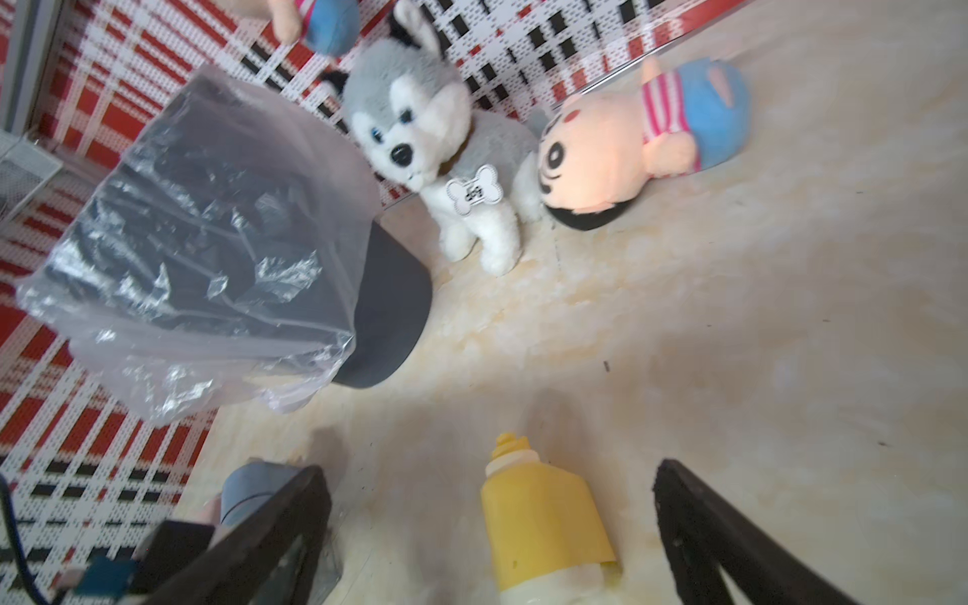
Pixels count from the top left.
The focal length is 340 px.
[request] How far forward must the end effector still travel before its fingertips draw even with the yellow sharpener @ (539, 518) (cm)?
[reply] roughly 5 cm
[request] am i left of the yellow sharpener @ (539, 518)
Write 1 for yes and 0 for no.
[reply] 1
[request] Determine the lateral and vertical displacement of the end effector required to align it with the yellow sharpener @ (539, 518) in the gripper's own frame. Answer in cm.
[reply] right by 3 cm / down by 9 cm
